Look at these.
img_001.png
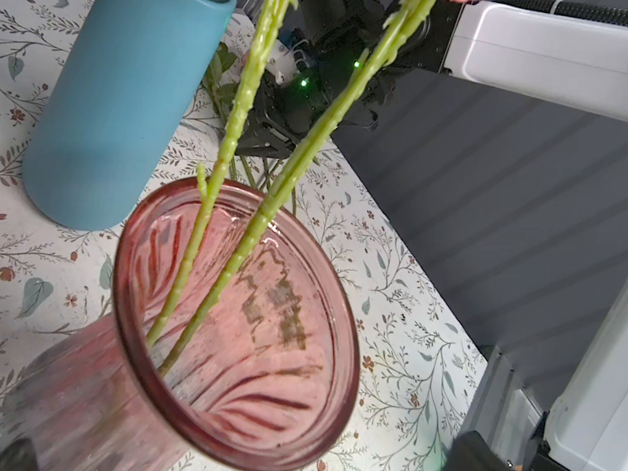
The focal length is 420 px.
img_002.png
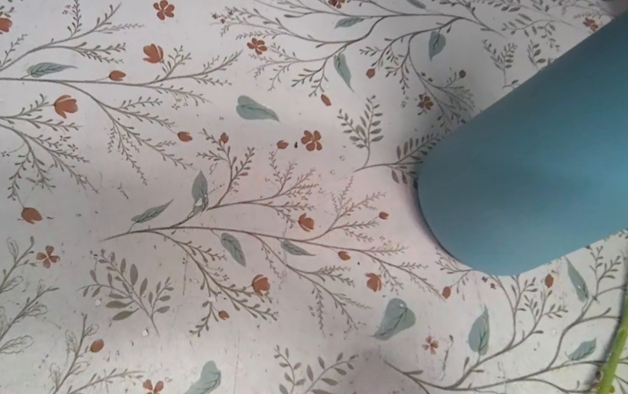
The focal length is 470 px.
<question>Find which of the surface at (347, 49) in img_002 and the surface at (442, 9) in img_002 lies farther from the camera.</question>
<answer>The surface at (442, 9) in img_002</answer>
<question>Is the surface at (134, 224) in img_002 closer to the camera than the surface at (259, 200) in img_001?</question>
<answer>No</answer>
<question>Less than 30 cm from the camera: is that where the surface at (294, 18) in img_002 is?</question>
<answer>No</answer>
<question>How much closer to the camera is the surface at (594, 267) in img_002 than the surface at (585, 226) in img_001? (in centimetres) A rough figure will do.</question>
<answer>25 cm</answer>
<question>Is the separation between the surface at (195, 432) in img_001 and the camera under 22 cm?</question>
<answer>Yes</answer>
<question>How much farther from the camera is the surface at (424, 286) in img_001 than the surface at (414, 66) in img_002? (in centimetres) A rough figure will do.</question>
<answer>28 cm</answer>
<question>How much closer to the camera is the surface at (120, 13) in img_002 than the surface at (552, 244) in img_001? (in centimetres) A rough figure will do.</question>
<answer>36 cm</answer>
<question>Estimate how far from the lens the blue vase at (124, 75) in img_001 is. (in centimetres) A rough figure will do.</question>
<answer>24 cm</answer>
